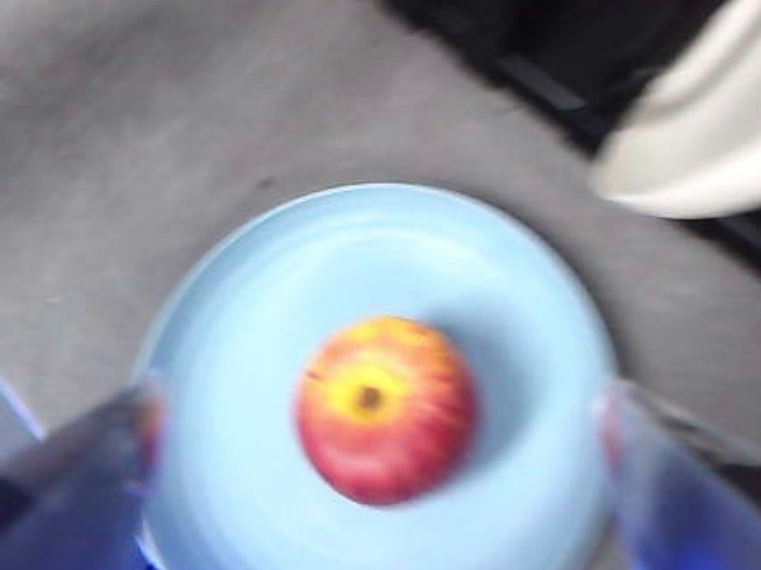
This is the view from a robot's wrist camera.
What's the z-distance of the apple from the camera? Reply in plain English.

The distance from the camera to the apple is 0.282 m.

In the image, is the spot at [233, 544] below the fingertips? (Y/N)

Y.

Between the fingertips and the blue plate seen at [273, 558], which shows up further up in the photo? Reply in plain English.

The fingertips are further up in the photo.

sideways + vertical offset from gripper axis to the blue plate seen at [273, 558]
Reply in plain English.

In the end effector's frame, pointing the fingers straight at the blue plate seen at [273, 558] calls for a shift of 0.045 m to the left and 0.167 m down.

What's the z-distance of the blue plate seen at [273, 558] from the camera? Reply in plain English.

The distance from the camera to the blue plate is 0.331 m.

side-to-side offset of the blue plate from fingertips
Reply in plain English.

Laterally, the blue plate lies away from the gripper tips by 0.045 m to the left.

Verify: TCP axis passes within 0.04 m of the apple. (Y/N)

N

